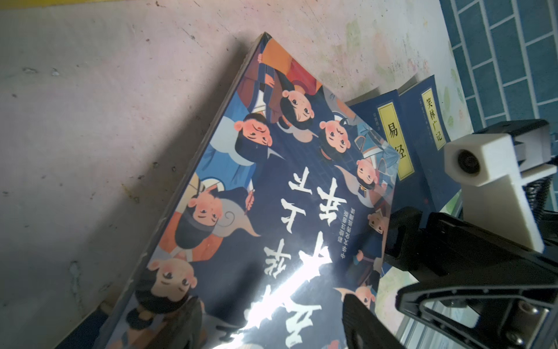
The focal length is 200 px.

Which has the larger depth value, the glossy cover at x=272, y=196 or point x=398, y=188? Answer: Point x=398, y=188.
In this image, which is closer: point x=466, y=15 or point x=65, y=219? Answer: Point x=65, y=219.
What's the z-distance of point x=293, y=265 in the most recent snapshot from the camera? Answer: Approx. 0.123 meters.
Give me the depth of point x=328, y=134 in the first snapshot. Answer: Approx. 0.155 meters.
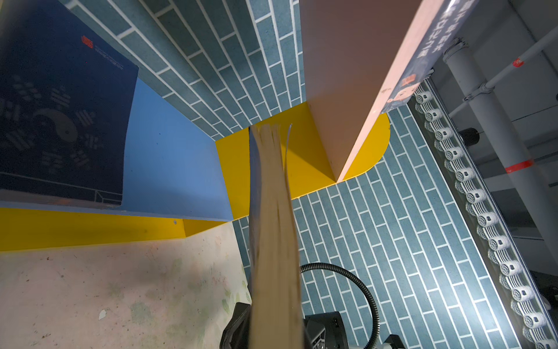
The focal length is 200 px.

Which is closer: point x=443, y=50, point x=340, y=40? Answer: Point x=443, y=50.
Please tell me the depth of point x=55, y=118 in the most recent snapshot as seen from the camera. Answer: Approx. 0.140 meters.
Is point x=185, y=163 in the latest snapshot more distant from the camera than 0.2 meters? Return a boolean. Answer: True
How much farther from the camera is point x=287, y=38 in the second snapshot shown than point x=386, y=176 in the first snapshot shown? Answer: 0.283 meters.
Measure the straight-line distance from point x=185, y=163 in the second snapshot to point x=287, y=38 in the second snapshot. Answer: Approx. 0.370 meters.
